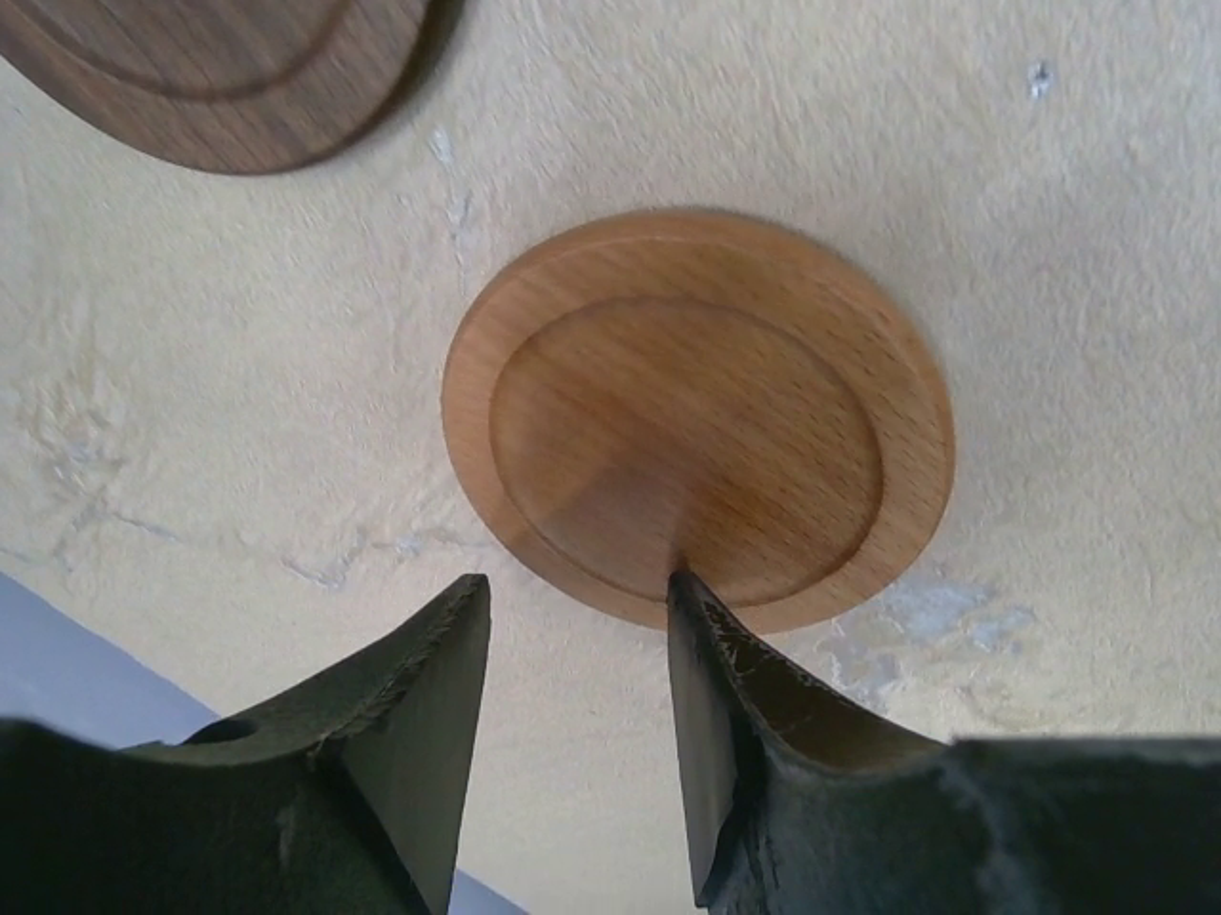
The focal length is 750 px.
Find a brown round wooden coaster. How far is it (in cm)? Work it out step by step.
Location: (683, 389)
Edges: (442, 406), (951, 433)
Span in pixels = √((951 − 442)² + (433 − 406)²) = 510 px
Physical span ≈ 8.8 cm
Distance from the camera = focal length × physical span ÷ span in pixels = 750 × 8.8 ÷ 510 = 12.9 cm
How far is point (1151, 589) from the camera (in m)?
0.133
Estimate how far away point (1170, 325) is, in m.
0.104
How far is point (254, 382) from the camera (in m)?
0.153
